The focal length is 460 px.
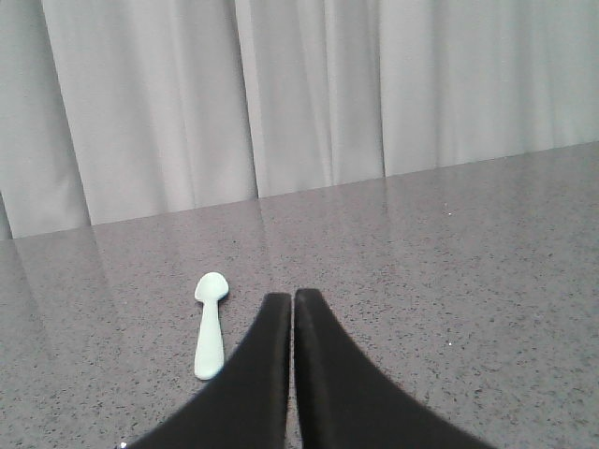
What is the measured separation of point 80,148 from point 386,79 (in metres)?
0.505

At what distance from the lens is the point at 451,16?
78.8 centimetres

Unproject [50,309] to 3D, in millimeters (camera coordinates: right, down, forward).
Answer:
(-246, 106, 480)

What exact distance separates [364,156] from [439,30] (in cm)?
24.2

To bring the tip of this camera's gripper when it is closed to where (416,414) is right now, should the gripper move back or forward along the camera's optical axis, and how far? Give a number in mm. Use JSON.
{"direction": "back", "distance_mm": 53}

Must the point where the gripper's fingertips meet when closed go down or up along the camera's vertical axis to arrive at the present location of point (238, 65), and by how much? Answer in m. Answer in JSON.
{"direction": "up", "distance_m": 0.255}

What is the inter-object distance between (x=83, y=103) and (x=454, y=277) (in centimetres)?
58.4

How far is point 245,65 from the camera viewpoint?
72.8 centimetres

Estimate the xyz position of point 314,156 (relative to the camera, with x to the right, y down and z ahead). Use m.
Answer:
(0.043, -0.086, 0.807)

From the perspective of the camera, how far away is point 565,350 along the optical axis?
1.039 ft

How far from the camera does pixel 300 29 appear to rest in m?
0.750

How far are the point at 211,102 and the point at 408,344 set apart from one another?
0.525 m

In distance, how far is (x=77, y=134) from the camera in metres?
0.716

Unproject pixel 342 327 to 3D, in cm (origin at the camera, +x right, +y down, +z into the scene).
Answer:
(1.1, 2.6, 9.8)

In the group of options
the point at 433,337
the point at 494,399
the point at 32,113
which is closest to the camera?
the point at 494,399

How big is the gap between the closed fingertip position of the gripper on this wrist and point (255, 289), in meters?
0.347

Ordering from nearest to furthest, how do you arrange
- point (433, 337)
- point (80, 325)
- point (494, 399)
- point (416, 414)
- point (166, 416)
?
point (416, 414) → point (494, 399) → point (166, 416) → point (433, 337) → point (80, 325)

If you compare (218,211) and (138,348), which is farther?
(218,211)

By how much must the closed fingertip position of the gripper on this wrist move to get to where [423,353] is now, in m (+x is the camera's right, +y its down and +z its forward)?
(0.095, 0.075, 0.212)

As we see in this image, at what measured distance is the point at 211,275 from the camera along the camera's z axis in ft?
1.551

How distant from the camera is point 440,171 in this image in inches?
32.04

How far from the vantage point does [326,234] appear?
588 millimetres

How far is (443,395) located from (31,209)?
680 millimetres

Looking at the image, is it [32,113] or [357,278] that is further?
[32,113]

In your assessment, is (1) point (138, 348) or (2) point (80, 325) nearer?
(1) point (138, 348)

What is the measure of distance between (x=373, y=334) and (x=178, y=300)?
0.657ft

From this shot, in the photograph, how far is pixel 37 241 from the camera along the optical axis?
705 mm
